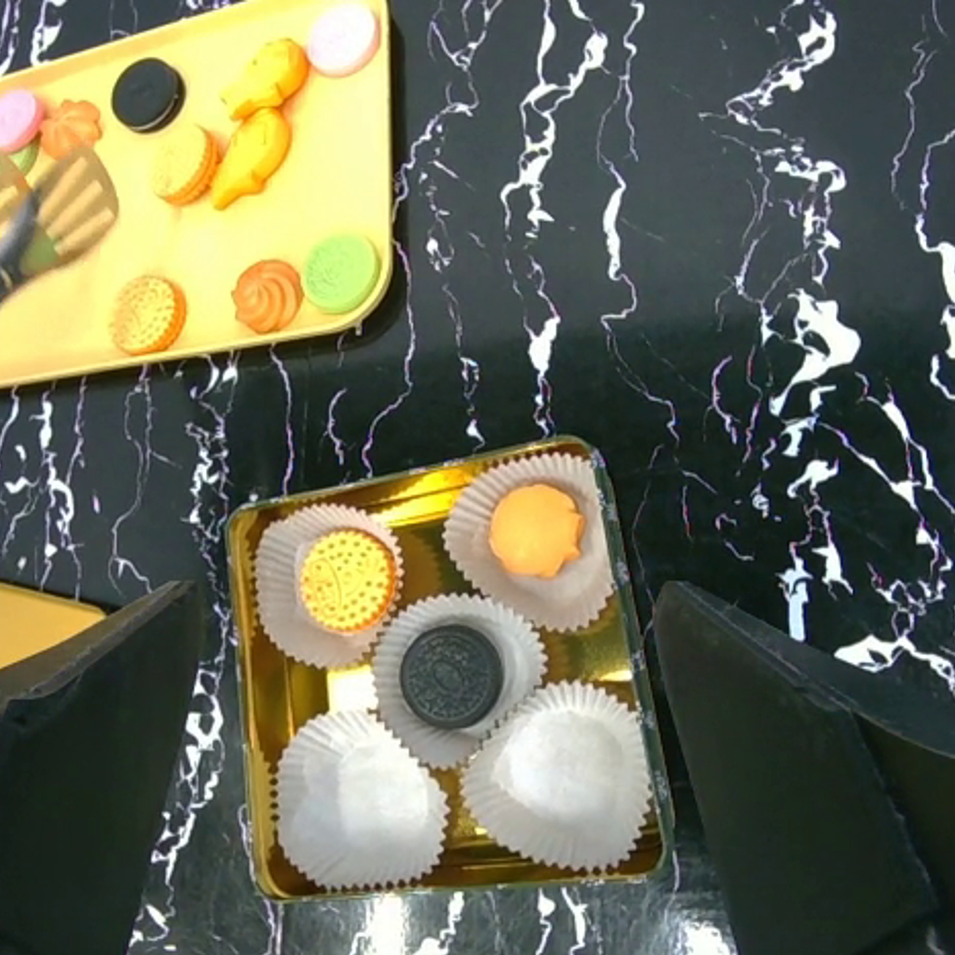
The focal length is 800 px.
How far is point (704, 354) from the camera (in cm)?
36.6
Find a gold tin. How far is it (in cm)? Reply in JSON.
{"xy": [248, 704], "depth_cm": 35.6}
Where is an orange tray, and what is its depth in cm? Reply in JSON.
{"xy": [358, 152], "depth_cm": 44.2}
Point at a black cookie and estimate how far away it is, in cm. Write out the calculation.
Location: (448, 675)
Edge pixels: (416, 641), (488, 713)
Size in the image = √((488 − 416)² + (713 − 641)²) = 102 px
True size ≈ 4.5 cm
Depth = focal length × true size / size in the image = 800 × 4.5 / 102 = 35.3 cm
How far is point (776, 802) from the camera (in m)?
0.098
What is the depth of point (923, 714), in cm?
8.4
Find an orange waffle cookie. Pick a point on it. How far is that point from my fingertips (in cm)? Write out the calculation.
Where the fingertips would meet: at (426, 604), depth ≈ 14.9 cm
Orange waffle cookie: at (346, 579), depth ≈ 38.0 cm
Ahead = object depth − fingertip depth = 38.0 − 14.9 = 23.1 cm
Right of the fingertips ≈ -4.0 cm
Down from the fingertips ≈ 1.9 cm
Total distance = √(ahead² + right² + down²) = √(23.1² + (-4.0)² + 1.9²) = 23.5 cm
